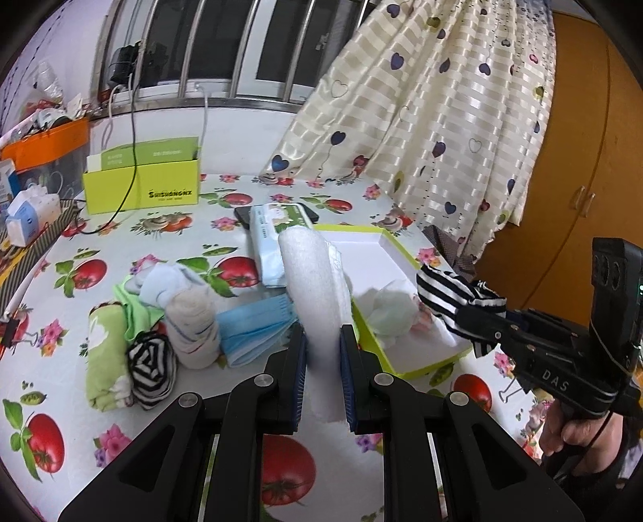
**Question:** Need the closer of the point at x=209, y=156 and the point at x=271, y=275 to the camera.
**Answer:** point at x=271, y=275

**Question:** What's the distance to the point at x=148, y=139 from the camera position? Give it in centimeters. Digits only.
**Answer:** 46.6

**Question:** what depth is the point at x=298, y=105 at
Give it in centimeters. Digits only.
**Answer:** 54.7

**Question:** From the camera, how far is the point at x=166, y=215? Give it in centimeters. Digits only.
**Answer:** 40.1

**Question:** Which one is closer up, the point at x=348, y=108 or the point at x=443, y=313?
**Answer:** point at x=443, y=313

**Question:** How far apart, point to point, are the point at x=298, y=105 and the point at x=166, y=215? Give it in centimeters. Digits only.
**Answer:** 43.2

